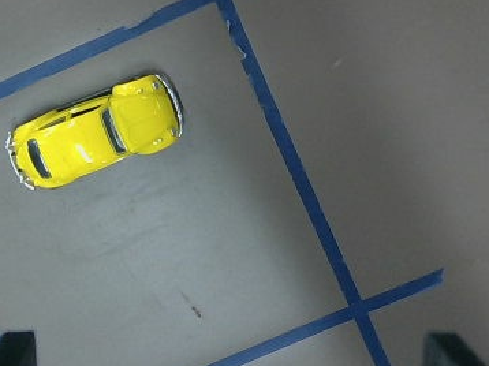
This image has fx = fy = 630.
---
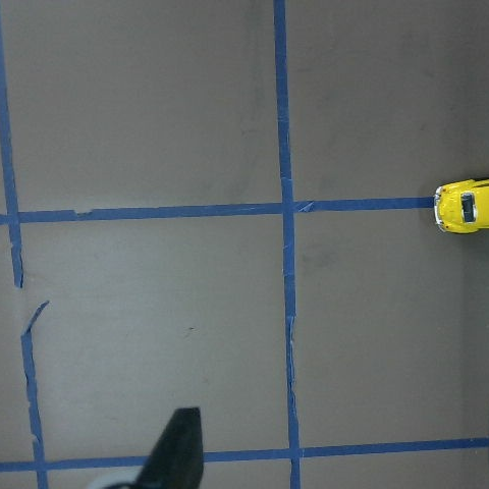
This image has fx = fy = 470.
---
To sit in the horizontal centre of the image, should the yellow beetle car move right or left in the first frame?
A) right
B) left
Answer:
A)
